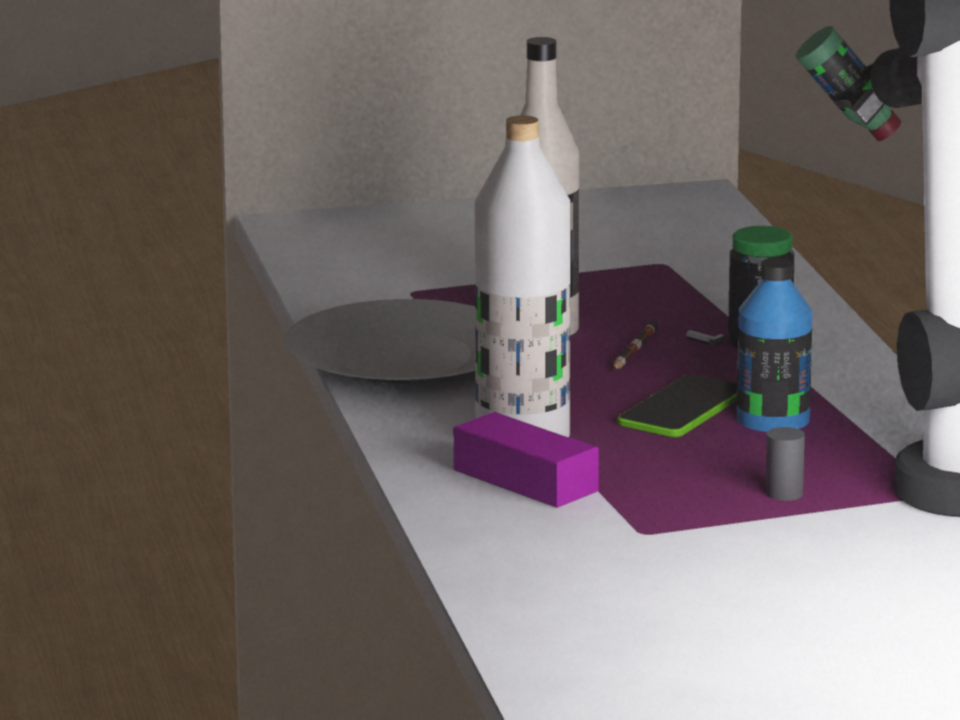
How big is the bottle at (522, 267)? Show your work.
Real span ≈ 28.4 cm
Edges: (522, 115), (522, 420)
Span in pixels = 420 − 115 = 305 px
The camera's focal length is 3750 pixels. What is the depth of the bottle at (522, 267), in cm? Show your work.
Depth = focal length × real span ÷ span in pixels = 3750 × 28.4 ÷ 305 = 349.2 cm
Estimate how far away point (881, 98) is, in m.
3.484
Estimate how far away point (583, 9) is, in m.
4.174
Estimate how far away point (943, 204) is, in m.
3.288
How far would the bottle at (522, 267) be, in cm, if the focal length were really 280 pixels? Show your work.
Depth = focal length × real span ÷ span in pixels = 280 × 28.4 ÷ 305 = 26.1 cm
